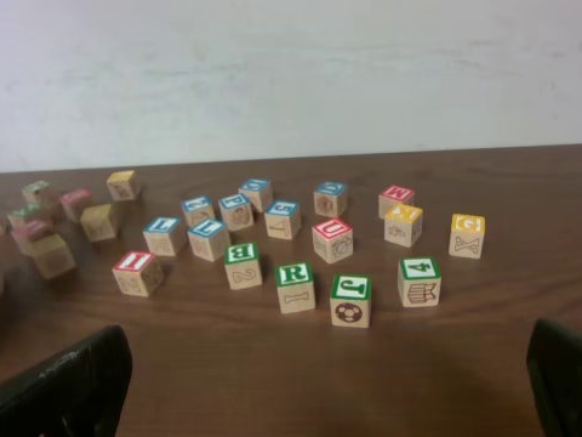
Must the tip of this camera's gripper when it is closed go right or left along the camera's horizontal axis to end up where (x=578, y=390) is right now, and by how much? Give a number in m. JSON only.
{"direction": "right", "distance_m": 0.050}

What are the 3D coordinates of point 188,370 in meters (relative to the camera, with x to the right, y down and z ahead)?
(-0.076, 0.114, 0.302)

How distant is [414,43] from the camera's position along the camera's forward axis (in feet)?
1.705

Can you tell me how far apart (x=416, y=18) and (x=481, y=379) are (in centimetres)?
44.7

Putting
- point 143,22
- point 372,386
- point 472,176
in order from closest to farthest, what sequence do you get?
point 372,386, point 472,176, point 143,22

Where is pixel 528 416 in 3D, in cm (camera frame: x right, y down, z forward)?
(15.0, 12.5, 23.6)

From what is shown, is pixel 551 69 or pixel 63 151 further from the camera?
pixel 63 151

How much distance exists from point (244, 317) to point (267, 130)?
34.8 centimetres

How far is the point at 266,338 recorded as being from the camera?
1.049 feet

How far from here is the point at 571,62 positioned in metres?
0.506

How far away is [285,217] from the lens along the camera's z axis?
0.421m

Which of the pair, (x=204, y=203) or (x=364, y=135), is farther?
(x=364, y=135)

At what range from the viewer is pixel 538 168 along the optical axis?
1.685 ft

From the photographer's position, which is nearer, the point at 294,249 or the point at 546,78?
the point at 294,249

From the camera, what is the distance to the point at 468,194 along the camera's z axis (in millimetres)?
474

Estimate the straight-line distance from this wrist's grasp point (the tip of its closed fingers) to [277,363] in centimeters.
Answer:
21.7

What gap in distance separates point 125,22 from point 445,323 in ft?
1.821

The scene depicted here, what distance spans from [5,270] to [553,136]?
738 millimetres

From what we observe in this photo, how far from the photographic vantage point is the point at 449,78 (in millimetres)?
538

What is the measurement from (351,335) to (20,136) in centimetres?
64.2

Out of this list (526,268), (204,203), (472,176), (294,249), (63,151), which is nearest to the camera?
(526,268)

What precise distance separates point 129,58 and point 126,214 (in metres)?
0.230

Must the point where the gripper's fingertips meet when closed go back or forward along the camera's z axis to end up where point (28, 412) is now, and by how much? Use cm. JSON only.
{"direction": "back", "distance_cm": 2.8}

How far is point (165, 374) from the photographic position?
30.1 centimetres

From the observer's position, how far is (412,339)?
11.77 inches

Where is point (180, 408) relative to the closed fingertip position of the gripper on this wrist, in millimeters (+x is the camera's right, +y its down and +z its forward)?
(-83, 96, 181)

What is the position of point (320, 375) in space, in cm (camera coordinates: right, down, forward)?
(2.2, 11.3, 28.3)
